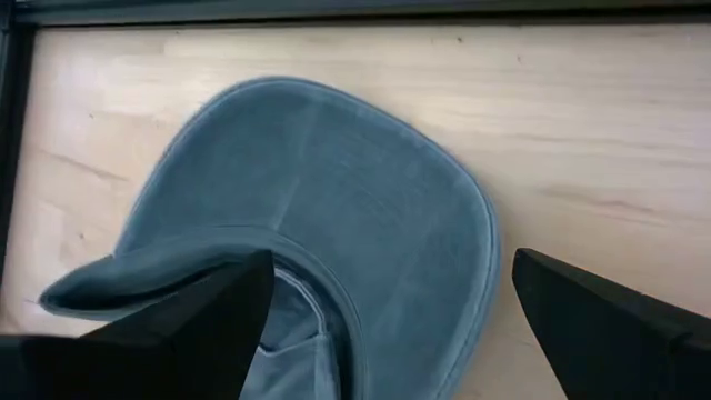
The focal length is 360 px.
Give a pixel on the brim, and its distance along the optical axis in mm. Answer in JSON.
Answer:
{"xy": [156, 277], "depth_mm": 179}

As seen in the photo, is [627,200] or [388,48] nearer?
[627,200]

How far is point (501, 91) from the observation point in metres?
0.138

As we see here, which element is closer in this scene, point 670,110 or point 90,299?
point 670,110

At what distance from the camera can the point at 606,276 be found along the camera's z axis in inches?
4.80

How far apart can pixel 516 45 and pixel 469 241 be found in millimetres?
77

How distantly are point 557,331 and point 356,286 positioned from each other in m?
0.086

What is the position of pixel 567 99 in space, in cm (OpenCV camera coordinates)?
(7.5, -3.7, 12.7)

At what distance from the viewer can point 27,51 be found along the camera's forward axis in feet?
1.175

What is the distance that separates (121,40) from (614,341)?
34.6 centimetres

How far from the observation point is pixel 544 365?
0.131 metres

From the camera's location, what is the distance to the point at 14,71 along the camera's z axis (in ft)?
1.171

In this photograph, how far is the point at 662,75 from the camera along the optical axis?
11.4 centimetres

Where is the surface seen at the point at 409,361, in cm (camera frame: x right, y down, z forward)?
(2.0, 6.2, 13.8)

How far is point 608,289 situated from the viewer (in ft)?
0.250

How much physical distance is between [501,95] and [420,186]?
4.7cm

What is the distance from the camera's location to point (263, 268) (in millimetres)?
95

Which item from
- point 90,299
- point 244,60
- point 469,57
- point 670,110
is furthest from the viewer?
point 244,60
